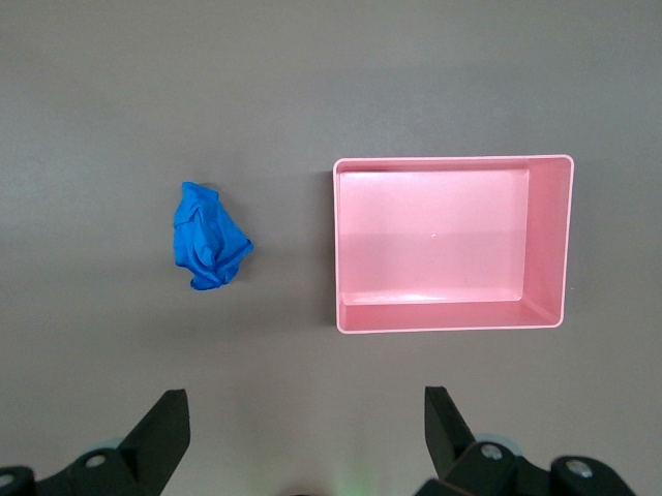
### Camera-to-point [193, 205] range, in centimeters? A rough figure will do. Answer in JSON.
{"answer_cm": 57}

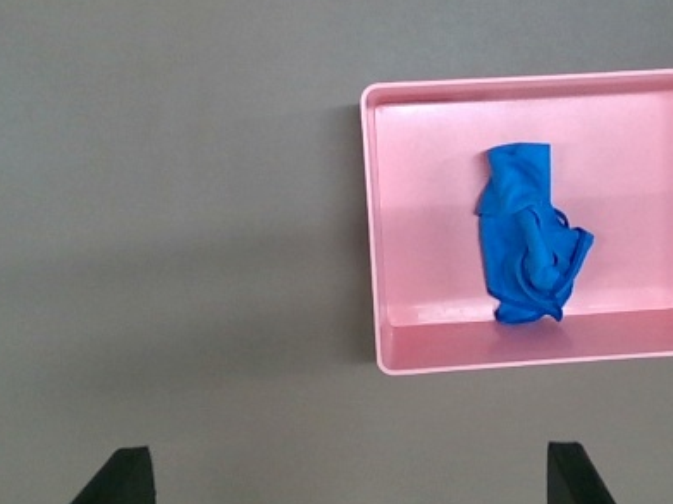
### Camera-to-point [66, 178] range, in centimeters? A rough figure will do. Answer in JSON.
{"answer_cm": 64}

